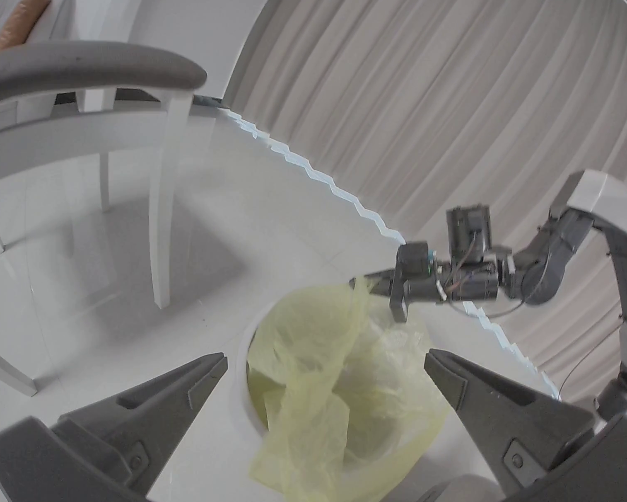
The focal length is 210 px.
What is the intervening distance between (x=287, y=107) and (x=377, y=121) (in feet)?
2.189

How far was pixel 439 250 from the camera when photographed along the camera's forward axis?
3.940 feet

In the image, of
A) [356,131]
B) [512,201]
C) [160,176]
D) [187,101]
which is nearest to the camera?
[187,101]

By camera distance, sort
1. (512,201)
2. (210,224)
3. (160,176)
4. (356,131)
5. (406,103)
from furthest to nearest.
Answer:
1. (356,131)
2. (406,103)
3. (512,201)
4. (210,224)
5. (160,176)

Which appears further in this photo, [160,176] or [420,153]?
[420,153]

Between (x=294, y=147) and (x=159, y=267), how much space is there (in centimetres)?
137.9

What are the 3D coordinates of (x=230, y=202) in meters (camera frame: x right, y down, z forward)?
(-0.317, -0.185, 0.783)

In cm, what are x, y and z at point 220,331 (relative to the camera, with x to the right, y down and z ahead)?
(-20.4, 17.5, 43.4)

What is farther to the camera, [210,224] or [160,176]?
[210,224]

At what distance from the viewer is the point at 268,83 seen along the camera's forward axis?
1384 mm

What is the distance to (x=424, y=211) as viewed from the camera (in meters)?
1.178

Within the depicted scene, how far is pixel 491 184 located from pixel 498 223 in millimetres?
226

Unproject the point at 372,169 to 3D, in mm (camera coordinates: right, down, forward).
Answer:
(373, -523, 1293)

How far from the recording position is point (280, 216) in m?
0.876

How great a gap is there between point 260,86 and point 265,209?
1.284m

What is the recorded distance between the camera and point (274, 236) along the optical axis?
75.8 cm

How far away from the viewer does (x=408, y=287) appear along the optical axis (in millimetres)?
257

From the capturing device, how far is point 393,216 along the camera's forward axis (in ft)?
4.227

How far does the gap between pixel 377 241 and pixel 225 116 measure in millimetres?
1646

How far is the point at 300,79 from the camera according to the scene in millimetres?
1244

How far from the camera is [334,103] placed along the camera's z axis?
49.43 inches

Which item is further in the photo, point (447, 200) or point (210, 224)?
point (447, 200)

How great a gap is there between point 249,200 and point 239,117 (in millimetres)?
1288
